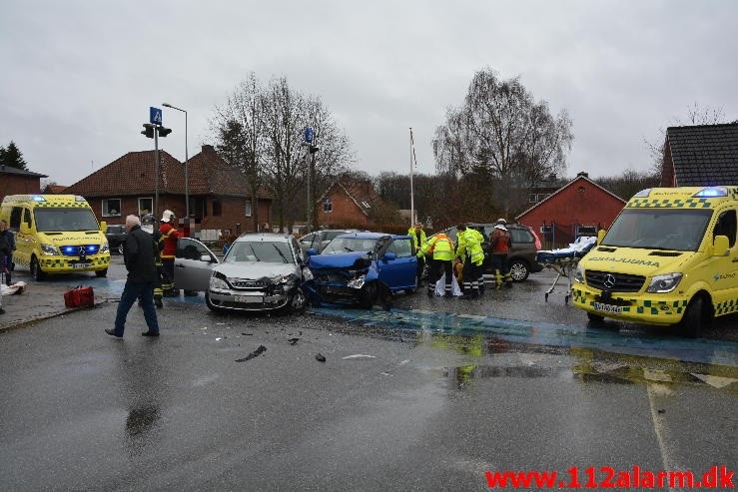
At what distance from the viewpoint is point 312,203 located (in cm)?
4397

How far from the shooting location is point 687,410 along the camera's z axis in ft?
20.6

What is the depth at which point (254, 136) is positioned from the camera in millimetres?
41344

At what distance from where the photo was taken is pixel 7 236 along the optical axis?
1462 centimetres

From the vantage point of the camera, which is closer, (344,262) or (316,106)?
(344,262)

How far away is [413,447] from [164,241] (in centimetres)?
976

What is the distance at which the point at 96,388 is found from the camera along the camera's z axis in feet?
22.9

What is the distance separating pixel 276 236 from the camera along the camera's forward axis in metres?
14.0

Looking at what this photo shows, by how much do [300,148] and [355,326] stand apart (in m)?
32.2

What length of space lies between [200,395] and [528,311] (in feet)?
26.8

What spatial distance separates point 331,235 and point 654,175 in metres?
36.4

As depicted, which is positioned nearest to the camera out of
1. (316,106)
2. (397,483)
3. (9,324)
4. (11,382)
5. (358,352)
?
(397,483)

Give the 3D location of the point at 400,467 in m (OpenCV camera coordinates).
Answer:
(0.24, 1.66, 4.72)

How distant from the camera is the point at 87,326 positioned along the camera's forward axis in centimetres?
1087

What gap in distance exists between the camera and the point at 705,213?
10.5 meters

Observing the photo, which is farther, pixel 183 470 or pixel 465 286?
pixel 465 286

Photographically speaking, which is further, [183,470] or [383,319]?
[383,319]

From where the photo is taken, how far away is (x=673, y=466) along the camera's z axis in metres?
4.78

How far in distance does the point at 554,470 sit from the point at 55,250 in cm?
1625

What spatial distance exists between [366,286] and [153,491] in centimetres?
887

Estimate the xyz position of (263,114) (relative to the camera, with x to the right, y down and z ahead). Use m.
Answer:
(-6.91, -8.61, 41.31)

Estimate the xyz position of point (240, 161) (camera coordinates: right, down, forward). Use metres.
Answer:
(-8.53, -5.62, 41.88)

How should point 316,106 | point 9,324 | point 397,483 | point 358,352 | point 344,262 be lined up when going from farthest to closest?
point 316,106
point 344,262
point 9,324
point 358,352
point 397,483
